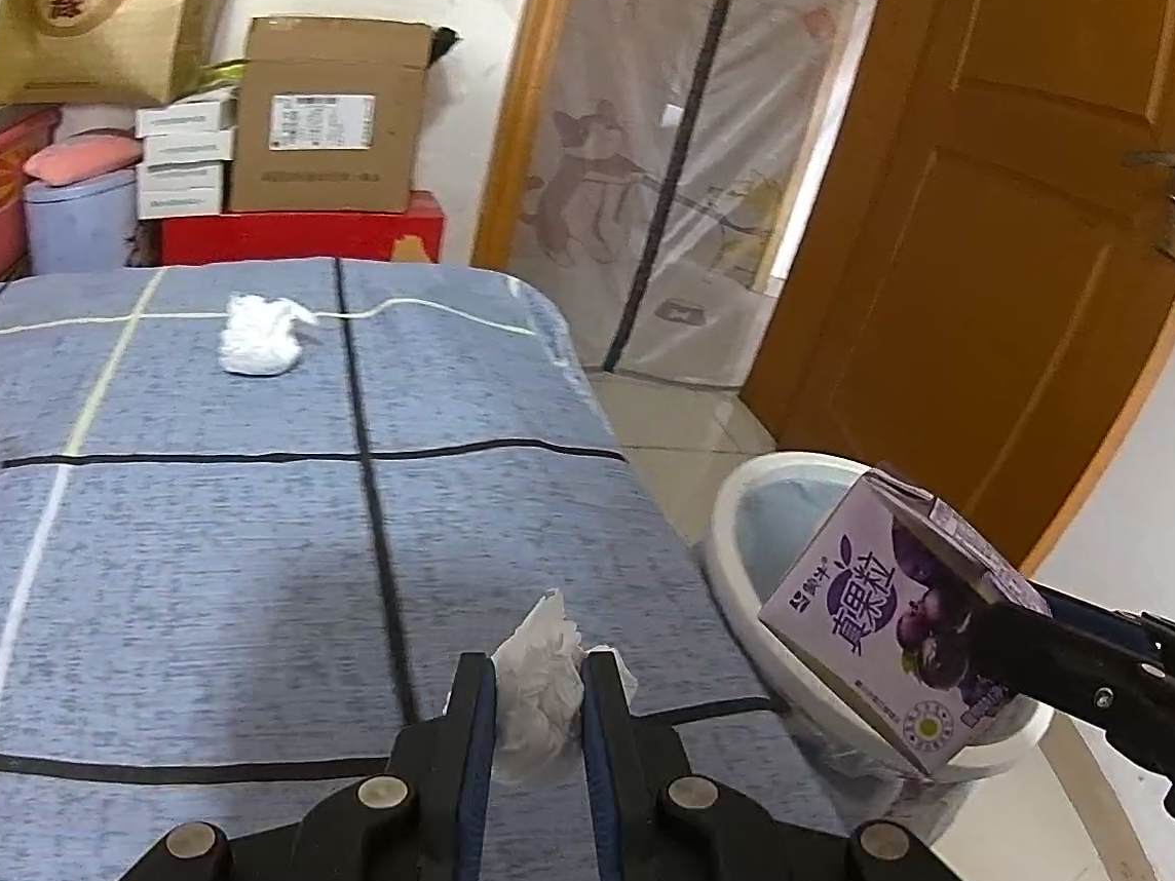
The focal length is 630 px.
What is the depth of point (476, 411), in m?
0.34
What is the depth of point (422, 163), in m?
0.88
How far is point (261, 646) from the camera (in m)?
0.21
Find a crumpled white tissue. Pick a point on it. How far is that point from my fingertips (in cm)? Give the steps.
Where the fingertips would meet: pixel (540, 669), depth ≈ 13.1 cm
Crumpled white tissue: pixel (538, 682), depth ≈ 12.3 cm
Forward = object depth − fingertip depth = 12.3 − 13.1 = -0.8 cm
Right of the fingertips ≈ 0.0 cm
Down from the fingertips ≈ 0.1 cm
Distance = √(forward² + right² + down²) = √((-0.8)² + 0.0² + 0.1²) = 0.8 cm
